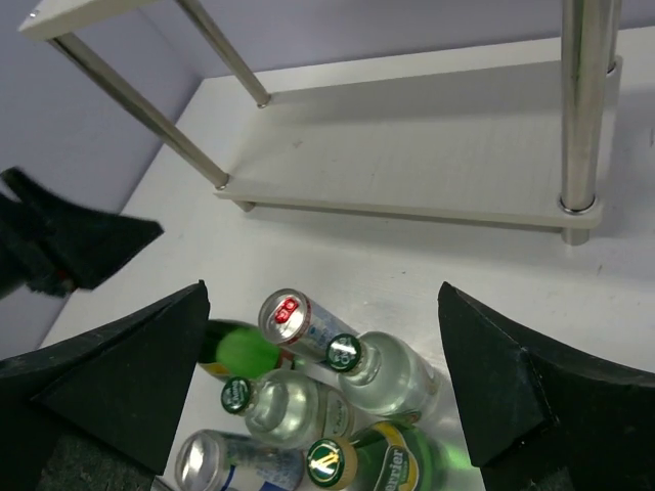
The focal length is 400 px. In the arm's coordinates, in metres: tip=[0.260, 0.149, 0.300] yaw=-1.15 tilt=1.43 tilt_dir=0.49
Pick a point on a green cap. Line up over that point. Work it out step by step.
Green cap: at (344, 348)
Going straight down, the gripper lands at: (476, 406)
Gap right in the picture ≈ -0.054 m
Gap up in the picture ≈ 0.020 m
Picture right, in the arm's axes = (cos(yaw), sin(yaw)) = (cos(-1.15), sin(-1.15)) = (0.408, -0.913)
Picture up, in the arm's axes = (-sin(yaw), cos(yaw)) = (0.913, 0.408)
Move = gap right · picture right + gap up · picture up = -0.054 · (0.408, -0.913) + 0.020 · (0.913, 0.408) = (-0.004, 0.057) m
Goal = tip + move = (0.260, 0.149) + (-0.004, 0.057) = (0.256, 0.206) m
Distance to move = √((-0.004)² + 0.057²) = 0.057 m
Lined up to begin with (within 0.02 m)? 0.057 ≥ 0.02, so no
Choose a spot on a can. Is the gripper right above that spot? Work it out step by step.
Can: at (294, 322)
Going straight down, the gripper lands at: (476, 406)
Gap right in the picture ≈ -0.120 m
Gap up in the picture ≈ 0.059 m
Picture right, in the arm's axes = (cos(yaw), sin(yaw)) = (cos(-1.15), sin(-1.15)) = (0.408, -0.913)
Picture up, in the arm's axes = (-sin(yaw), cos(yaw)) = (0.913, 0.408)
Move = gap right · picture right + gap up · picture up = -0.120 · (0.408, -0.913) + 0.059 · (0.913, 0.408) = (0.005, 0.134) m
Goal = tip + move = (0.260, 0.149) + (0.005, 0.134) = (0.265, 0.283) m
Distance to move = √(0.005² + 0.134²) = 0.134 m
Lined up (within 0.02 m)? 0.134 ≥ 0.02, so no
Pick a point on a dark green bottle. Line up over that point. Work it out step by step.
Dark green bottle: at (235, 350)
Going straight down, the gripper lands at: (476, 406)
Gap right in the picture ≈ -0.201 m
Gap up in the picture ≈ 0.050 m
Picture right, in the arm's axes = (cos(yaw), sin(yaw)) = (cos(-1.15), sin(-1.15)) = (0.408, -0.913)
Picture up, in the arm's axes = (-sin(yaw), cos(yaw)) = (0.913, 0.408)
Move = gap right · picture right + gap up · picture up = -0.201 · (0.408, -0.913) + 0.050 · (0.913, 0.408) = (-0.036, 0.204) m
Goal = tip + move = (0.260, 0.149) + (-0.036, 0.204) = (0.224, 0.353) m
Distance to move = √((-0.036)² + 0.204²) = 0.207 m
Lined up to begin with (within 0.02 m)? 0.207 ≥ 0.02, so no
